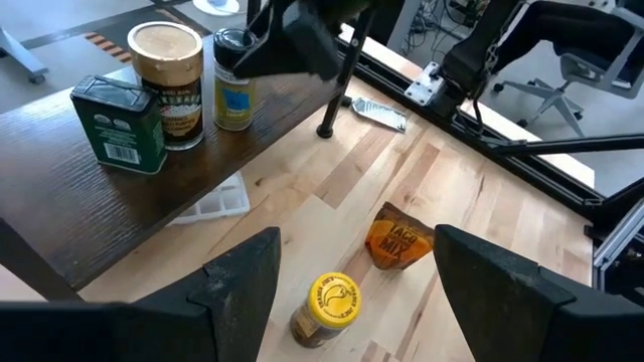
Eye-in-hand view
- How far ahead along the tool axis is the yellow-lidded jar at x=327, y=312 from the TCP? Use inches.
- 5.4 inches in the pointing direction.
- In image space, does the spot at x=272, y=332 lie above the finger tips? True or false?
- False.
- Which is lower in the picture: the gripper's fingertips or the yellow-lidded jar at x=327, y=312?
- The yellow-lidded jar at x=327, y=312 is lower in the picture.
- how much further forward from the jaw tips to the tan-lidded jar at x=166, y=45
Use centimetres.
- 19.9 centimetres from the fingertips.
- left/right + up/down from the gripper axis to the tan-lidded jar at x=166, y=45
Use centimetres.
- The gripper should go 14.4 centimetres left and 7.2 centimetres up.
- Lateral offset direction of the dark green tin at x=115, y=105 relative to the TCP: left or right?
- Left!
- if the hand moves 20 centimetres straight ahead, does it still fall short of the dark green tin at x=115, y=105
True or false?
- false
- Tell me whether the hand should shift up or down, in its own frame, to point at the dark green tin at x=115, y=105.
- In the tool frame, the vertical direction toward the dark green tin at x=115, y=105 is up.
